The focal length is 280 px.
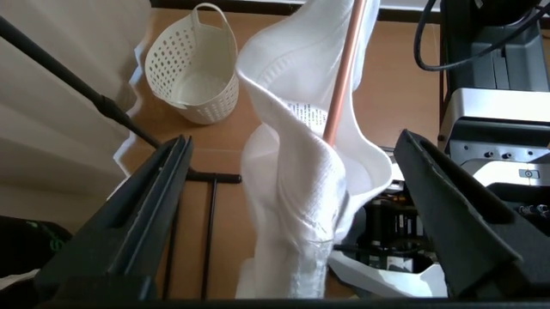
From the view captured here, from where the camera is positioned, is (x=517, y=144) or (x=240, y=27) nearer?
(x=517, y=144)

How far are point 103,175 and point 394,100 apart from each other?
4.464 ft

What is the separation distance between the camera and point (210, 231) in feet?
4.057

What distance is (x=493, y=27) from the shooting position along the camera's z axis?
0.447 meters

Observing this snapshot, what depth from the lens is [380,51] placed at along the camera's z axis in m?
1.394

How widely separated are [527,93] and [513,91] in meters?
0.018

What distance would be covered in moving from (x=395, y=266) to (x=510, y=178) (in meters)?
0.804

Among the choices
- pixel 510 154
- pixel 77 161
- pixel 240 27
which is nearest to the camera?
pixel 510 154

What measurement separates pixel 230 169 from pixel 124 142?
21.44 inches

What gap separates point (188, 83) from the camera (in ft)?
4.489

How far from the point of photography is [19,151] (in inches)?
29.84

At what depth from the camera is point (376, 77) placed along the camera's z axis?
1.357 metres

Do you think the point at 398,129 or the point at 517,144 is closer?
the point at 517,144

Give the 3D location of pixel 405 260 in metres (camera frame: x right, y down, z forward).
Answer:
(0.525, 0.416, 1.093)

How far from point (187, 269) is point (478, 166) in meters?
1.146

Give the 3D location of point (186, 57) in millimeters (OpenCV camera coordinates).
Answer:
(-406, -468, 1302)

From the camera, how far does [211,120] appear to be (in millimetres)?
1286

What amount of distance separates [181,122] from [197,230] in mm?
527

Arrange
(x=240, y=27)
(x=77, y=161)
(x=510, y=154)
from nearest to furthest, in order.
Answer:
(x=510, y=154) → (x=77, y=161) → (x=240, y=27)

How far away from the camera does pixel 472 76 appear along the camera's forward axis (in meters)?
0.444

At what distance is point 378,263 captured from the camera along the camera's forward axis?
109.0 centimetres

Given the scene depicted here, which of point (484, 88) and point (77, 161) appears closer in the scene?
point (484, 88)

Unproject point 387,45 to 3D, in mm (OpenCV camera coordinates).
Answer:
(579, -560, 1397)
